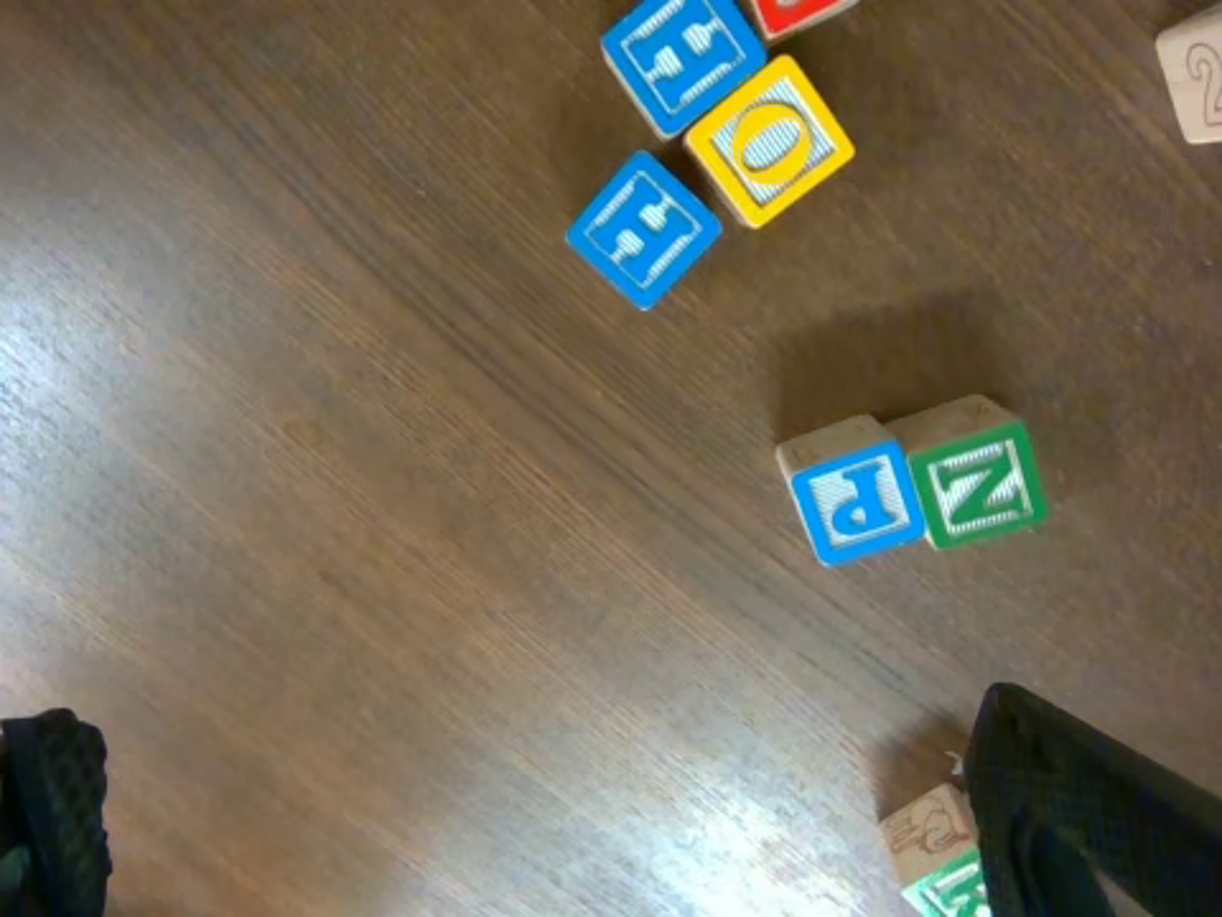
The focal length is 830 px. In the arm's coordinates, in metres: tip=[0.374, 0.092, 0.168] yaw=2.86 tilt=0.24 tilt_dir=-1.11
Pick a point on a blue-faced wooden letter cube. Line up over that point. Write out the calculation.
Blue-faced wooden letter cube: pixel (642, 233)
Going straight down, the gripper lands at: (598, 413)
Gap right in the picture ≈ 0.011 m
Gap up in the picture ≈ 0.056 m
Picture right, in the arm's axes = (cos(yaw), sin(yaw)) = (cos(2.86), sin(2.86)) = (-0.961, 0.278)
Picture up, in the arm's axes = (-sin(yaw), cos(yaw)) = (-0.278, -0.961)
Move = gap right × picture right + gap up × picture up = 0.011 × (-0.961, 0.278) + 0.056 × (-0.278, -0.961) = (-0.026, -0.051) m
Target = tip + move = (0.374, 0.092) + (-0.026, -0.051) = (0.348, 0.041) m
Distance to move = √((-0.026)² + (-0.051)²) = 0.057 m
Lined up already (within 0.02 m)? 0.057 ≥ 0.02, so no
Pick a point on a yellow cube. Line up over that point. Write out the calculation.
Yellow cube: pixel (767, 141)
Going straight down, the gripper lands at: (598, 413)
Gap right in the picture ≈ 0.041 m
Gap up in the picture ≈ 0.079 m
Picture right, in the arm's axes = (cos(yaw), sin(yaw)) = (cos(2.86), sin(2.86)) = (-0.961, 0.278)
Picture up, in the arm's axes = (-sin(yaw), cos(yaw)) = (-0.278, -0.961)
Move = gap right × picture right + gap up × picture up = 0.041 × (-0.961, 0.278) + 0.079 × (-0.278, -0.961) = (-0.061, -0.065) m
Target = tip + move = (0.374, 0.092) + (-0.061, -0.065) = (0.313, 0.027) m
Distance to move = √((-0.061)² + (-0.065)²) = 0.089 m
Lined up already (within 0.02 m)? 0.089 ≥ 0.02, so no
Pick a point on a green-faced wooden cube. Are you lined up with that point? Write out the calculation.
Green-faced wooden cube: pixel (963, 441)
Going straight down, the gripper lands at: (598, 413)
Gap right in the picture ≈ 0.099 m
Gap up in the picture ≈ 0.005 m (measured in the arm's xy plane; from this camera angle, the point appears below the landing spot)
Picture right, in the arm's axes = (cos(yaw), sin(yaw)) = (cos(2.86), sin(2.86)) = (-0.961, 0.278)
Picture up, in the arm's axes = (-sin(yaw), cos(yaw)) = (-0.278, -0.961)
Move = gap right × picture right + gap up × picture up = 0.099 × (-0.961, 0.278) + 0.005 × (-0.278, -0.961) = (-0.097, 0.023) m
Target = tip + move = (0.374, 0.092) + (-0.097, 0.023) = (0.277, 0.115) m
Distance to move = √((-0.097)² + 0.023²) = 0.100 m
Lined up (within 0.02 m)? 0.100 ≥ 0.02, so no
